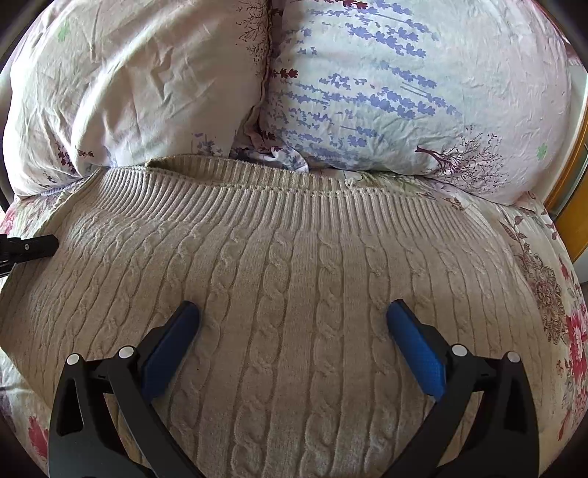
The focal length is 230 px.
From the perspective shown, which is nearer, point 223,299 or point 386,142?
point 223,299

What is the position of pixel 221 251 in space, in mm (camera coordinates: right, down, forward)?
(-42, 7, 129)

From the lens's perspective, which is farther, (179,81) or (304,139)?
(304,139)

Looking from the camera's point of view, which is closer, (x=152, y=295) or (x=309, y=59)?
(x=152, y=295)

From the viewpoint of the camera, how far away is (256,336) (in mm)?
97

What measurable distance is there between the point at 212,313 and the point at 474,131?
24.7 cm

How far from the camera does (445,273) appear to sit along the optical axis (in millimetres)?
123

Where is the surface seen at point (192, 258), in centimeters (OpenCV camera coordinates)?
(-5.9, 1.1, 12.3)

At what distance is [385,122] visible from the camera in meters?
0.16

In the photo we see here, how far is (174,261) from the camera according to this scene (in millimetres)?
120

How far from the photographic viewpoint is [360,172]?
21.2 cm

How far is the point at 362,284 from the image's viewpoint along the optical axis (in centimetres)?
11.9

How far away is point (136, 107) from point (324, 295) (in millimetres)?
197

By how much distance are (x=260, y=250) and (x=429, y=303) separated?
0.10m

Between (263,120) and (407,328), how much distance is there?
8.12 inches

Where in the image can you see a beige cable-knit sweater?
[294, 265]

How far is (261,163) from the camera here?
200 millimetres

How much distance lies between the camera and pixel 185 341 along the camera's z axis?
0.09 meters
